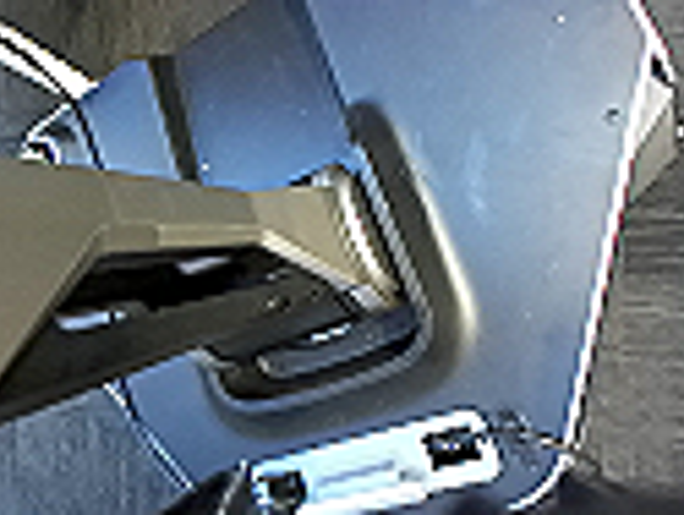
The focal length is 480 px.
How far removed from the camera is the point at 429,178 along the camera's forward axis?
1.348 feet

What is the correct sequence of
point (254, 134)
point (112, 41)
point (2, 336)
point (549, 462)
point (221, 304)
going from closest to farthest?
point (2, 336), point (221, 304), point (549, 462), point (254, 134), point (112, 41)

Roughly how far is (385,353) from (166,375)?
23.5cm

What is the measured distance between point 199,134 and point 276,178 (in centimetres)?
12.0

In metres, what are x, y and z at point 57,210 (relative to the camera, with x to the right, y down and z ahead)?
(-0.092, -0.015, 0.151)

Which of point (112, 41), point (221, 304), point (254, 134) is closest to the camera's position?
point (221, 304)

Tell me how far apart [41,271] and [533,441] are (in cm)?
35.9

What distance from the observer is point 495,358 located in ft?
1.263

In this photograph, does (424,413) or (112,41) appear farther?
(112,41)

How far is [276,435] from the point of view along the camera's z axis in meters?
0.444

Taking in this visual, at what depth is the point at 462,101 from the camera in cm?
40.6

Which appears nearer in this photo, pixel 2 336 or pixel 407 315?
pixel 2 336

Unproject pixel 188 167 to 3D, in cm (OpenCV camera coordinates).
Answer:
(-16.9, -9.9, 51.9)

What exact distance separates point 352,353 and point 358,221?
158 mm

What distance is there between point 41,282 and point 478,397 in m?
0.338

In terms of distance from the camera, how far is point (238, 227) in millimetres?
252

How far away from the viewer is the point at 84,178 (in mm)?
166

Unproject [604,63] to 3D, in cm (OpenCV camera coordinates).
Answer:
(19.9, -14.7, 37.1)

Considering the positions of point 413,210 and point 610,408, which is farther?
point 610,408

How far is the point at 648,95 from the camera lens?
1.200ft

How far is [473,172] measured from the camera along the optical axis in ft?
1.309

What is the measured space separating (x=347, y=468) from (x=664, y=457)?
0.453m

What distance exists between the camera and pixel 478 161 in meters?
0.398
